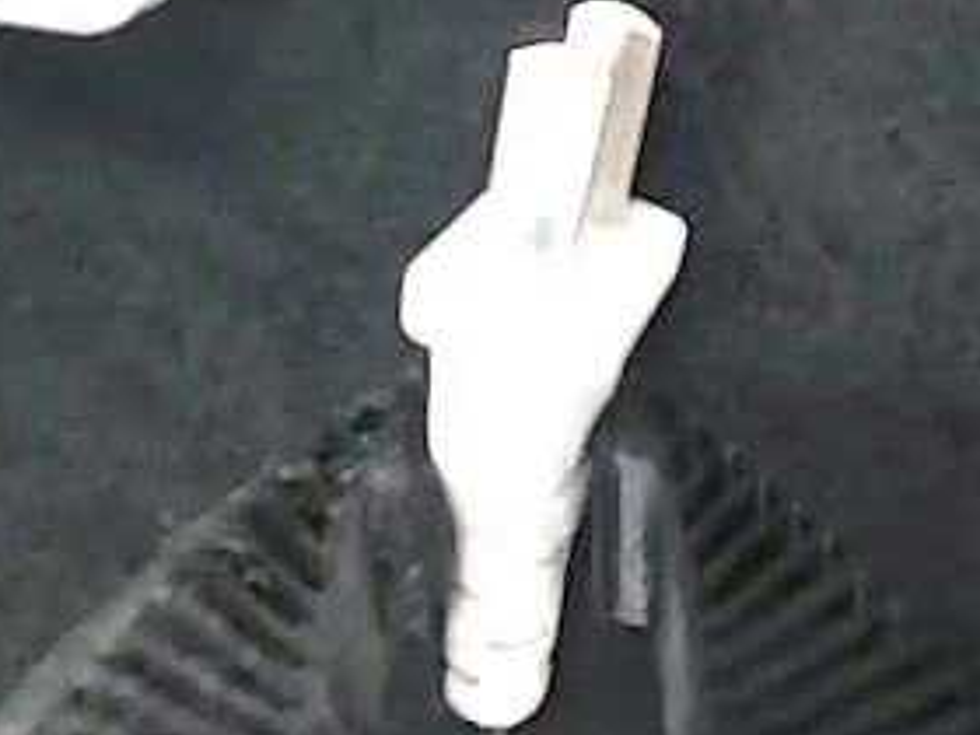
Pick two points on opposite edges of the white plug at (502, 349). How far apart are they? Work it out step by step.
Actual size ≈ 1.6 cm
Endpoints: (400, 318), (614, 384)
Size in pixels = √((614 - 400)² + (384 - 318)²) = 224 px
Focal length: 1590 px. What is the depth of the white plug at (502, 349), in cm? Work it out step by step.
Distance from the camera = focal length × actual size / size in pixels = 1590 × 1.6 / 224 = 11.4 cm
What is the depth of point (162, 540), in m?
0.125
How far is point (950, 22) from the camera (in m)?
0.115
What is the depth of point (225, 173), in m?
0.117
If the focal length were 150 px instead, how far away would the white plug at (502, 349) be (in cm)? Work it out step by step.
Distance from the camera = focal length × actual size / size in pixels = 150 × 1.6 / 224 = 1.1 cm
